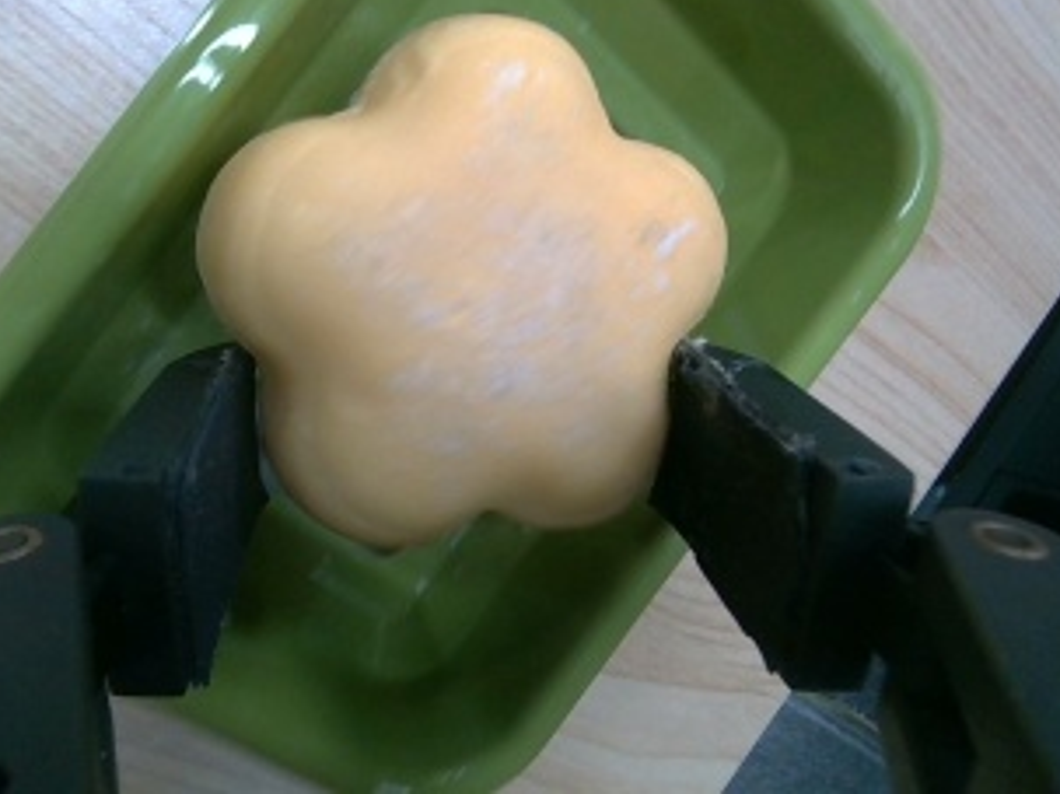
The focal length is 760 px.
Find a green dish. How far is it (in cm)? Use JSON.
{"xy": [411, 662], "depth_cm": 12.9}
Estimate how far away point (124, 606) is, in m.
0.067
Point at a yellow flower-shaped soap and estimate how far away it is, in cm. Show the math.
Position in the image: (463, 250)
Opposite edges: (268, 440), (679, 162)
Span in the image = √((679 − 268)² + (440 − 162)²) = 496 px
True span ≈ 5.1 cm
Distance = focal length × true span / span in the image = 760 × 5.1 / 496 = 7.8 cm
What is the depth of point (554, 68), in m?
0.072
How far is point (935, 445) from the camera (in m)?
0.168
